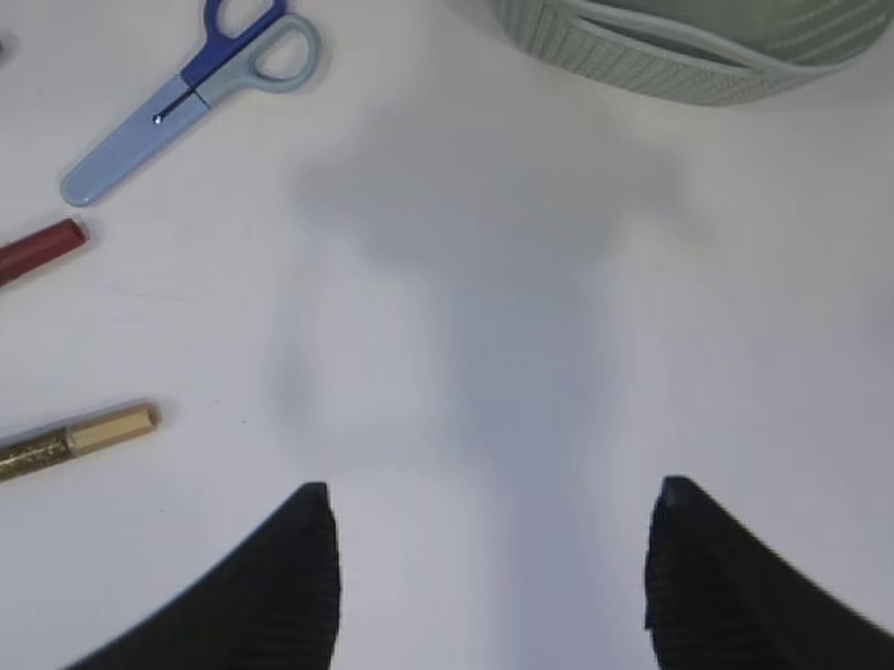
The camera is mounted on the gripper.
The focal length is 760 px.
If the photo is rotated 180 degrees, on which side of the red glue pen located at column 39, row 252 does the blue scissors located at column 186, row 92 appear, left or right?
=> left
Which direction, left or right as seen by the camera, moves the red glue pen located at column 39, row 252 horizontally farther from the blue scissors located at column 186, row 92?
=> left
